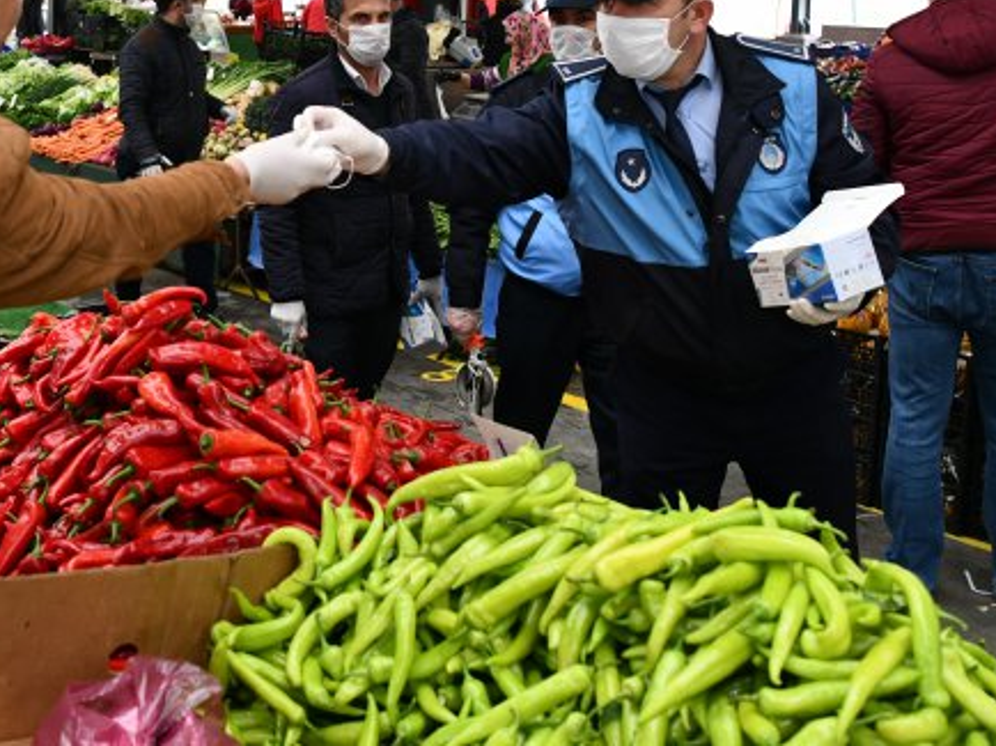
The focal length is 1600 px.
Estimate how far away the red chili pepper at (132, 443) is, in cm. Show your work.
Edge pixels: (99, 452), (186, 452)
Real size ≈ 19.6 cm
Apparent size = 186 − 99 = 87 px
Distance from the camera = focal length × real size ÷ apparent size = 1600 × 19.6 ÷ 87 = 360.5 cm
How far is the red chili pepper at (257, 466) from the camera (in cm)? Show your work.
Edge pixels: (217, 471), (289, 466)
Real size ≈ 15.6 cm
Apparent size = √((289 − 217)² + (471 − 466)²) = 72 px
Distance from the camera = focal length × real size ÷ apparent size = 1600 × 15.6 ÷ 72 = 346.7 cm
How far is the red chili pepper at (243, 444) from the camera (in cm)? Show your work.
Edge pixels: (199, 447), (285, 447)
Real size ≈ 18.8 cm
Apparent size = 285 − 199 = 86 px
Distance from the camera = focal length × real size ÷ apparent size = 1600 × 18.8 ÷ 86 = 349.8 cm
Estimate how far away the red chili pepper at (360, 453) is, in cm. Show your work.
Edge pixels: (359, 407), (354, 488)
Real size ≈ 18.3 cm
Apparent size = √((359 − 354)² + (488 − 407)²) = 81 px
Distance from the camera = focal length × real size ÷ apparent size = 1600 × 18.3 ÷ 81 = 361.5 cm
